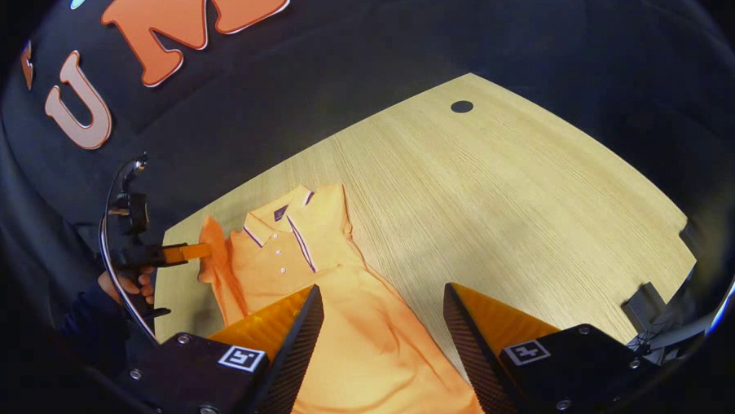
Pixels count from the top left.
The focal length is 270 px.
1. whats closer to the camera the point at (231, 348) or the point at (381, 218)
the point at (231, 348)
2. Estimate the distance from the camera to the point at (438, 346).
25.9 cm
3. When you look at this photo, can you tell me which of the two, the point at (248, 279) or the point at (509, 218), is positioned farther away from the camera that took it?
the point at (248, 279)
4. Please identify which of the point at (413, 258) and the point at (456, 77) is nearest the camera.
the point at (413, 258)
